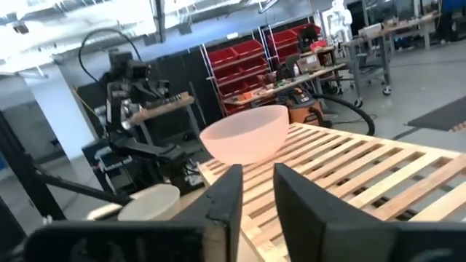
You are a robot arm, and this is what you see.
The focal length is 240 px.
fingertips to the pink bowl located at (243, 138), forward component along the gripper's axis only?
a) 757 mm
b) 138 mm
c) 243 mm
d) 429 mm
c) 243 mm
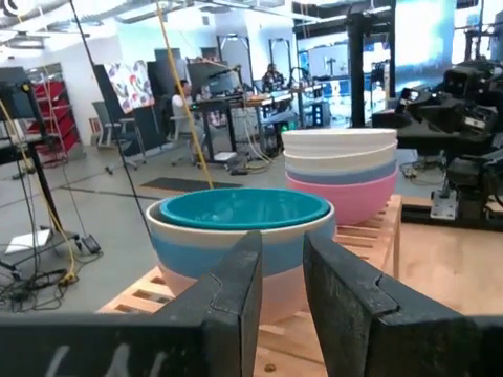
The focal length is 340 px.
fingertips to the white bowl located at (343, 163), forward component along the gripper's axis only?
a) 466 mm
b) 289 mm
b) 289 mm
